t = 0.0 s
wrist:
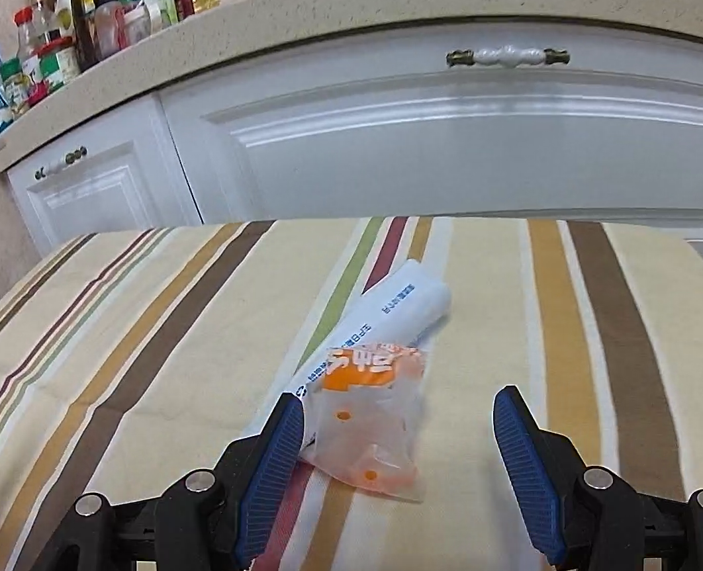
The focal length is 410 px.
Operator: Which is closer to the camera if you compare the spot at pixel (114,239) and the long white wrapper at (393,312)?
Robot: the long white wrapper at (393,312)
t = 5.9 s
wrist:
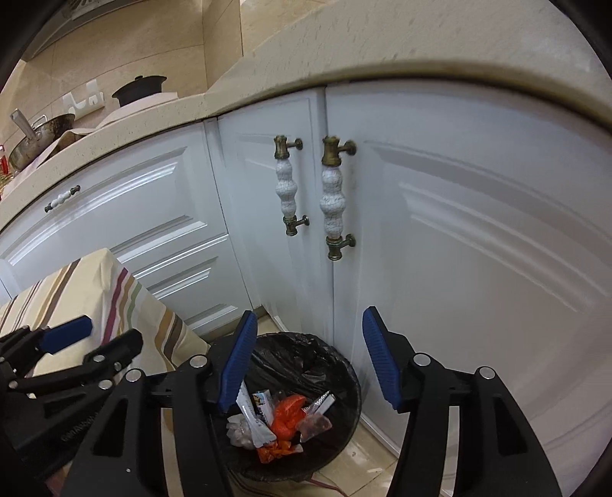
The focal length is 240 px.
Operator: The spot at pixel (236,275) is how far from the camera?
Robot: 70.2 cm
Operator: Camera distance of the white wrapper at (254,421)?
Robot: 32.9 cm
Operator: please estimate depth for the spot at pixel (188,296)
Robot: 63.0 cm
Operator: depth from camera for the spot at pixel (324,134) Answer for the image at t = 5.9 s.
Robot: 20.1 cm
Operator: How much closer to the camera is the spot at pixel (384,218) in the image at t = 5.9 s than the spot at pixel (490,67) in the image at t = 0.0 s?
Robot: 15.3 cm
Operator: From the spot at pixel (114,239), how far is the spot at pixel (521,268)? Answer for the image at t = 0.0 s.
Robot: 46.9 cm
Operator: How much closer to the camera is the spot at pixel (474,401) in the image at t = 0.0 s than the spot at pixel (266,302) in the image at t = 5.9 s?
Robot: 56.6 cm
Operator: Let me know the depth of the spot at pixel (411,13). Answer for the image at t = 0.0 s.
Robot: 30.9 cm
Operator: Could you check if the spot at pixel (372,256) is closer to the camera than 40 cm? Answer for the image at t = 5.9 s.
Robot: yes
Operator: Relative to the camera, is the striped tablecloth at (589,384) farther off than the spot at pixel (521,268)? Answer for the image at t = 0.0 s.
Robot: no
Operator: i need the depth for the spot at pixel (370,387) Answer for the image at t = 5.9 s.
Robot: 33.6 cm
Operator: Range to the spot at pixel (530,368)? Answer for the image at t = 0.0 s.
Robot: 18.0 cm
